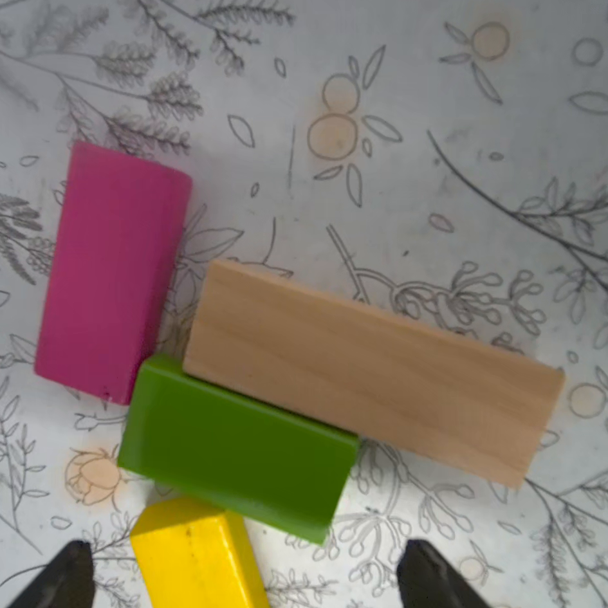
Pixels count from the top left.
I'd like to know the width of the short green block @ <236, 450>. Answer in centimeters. 3.0 centimeters
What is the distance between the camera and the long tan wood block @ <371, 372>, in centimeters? 10.8 centimeters
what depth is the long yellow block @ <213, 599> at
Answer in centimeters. 12.3 centimeters
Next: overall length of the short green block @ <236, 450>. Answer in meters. 0.060 meters
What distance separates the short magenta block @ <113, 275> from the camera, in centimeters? 11.3 centimeters
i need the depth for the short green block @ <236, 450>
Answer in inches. 4.6 inches
